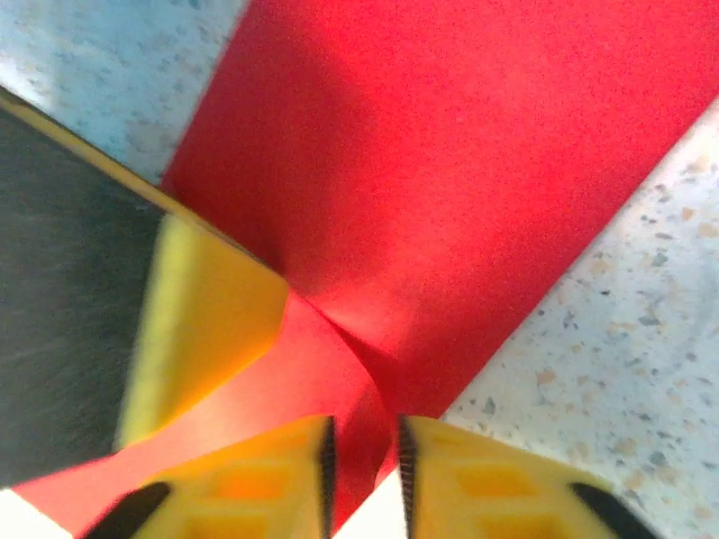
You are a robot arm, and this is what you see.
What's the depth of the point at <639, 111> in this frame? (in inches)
around 3.1 inches
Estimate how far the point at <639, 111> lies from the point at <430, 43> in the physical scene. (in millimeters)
around 42 millimeters
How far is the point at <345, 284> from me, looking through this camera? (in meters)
around 0.103 meters
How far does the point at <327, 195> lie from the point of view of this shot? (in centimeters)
around 10.3 centimeters
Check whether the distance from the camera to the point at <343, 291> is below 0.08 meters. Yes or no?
no
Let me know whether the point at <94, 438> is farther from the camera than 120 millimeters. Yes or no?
no
